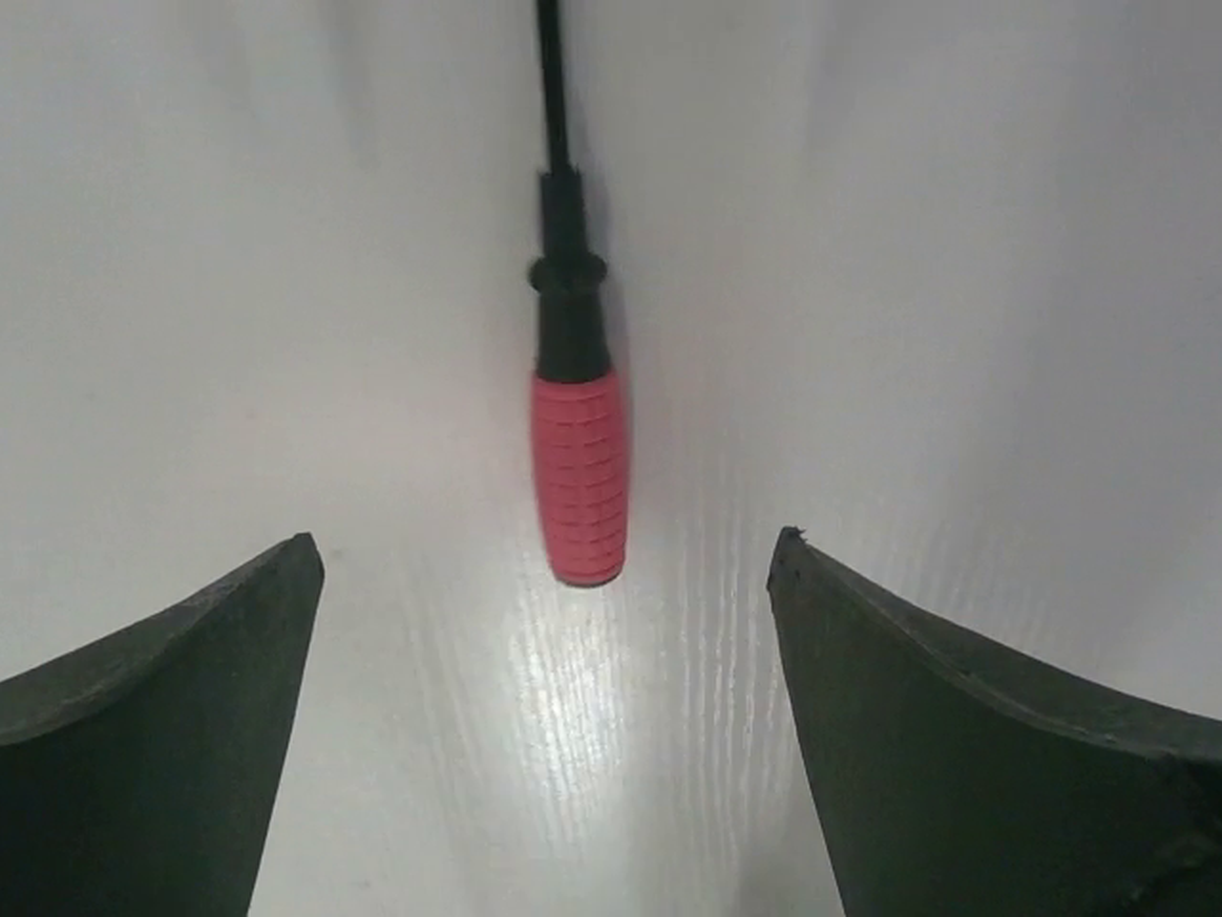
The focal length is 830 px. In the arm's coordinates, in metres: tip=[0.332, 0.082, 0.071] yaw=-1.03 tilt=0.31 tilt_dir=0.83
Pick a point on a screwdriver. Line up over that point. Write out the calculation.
Screwdriver: pixel (577, 402)
Going straight down, the gripper lands at: (560, 445)
Error right in the picture ~ 0.004 m
Error up in the picture ~ 0.010 m
Picture right, in the arm's axes = (cos(yaw), sin(yaw)) = (cos(-1.03), sin(-1.03)) = (0.515, -0.857)
Picture up, in the arm's axes = (-sin(yaw), cos(yaw)) = (0.857, 0.515)
Move = error right * picture right + error up * picture up = 0.004 * (0.515, -0.857) + 0.010 * (0.857, 0.515) = (0.011, 0.002) m
Goal = tip + move = (0.332, 0.082) + (0.011, 0.002) = (0.343, 0.084) m
Length of the move = sqrt(0.011**2 + 0.002**2) = 0.011 m
Already lined up (within 0.02 m)? 0.011 < 0.02, so yes
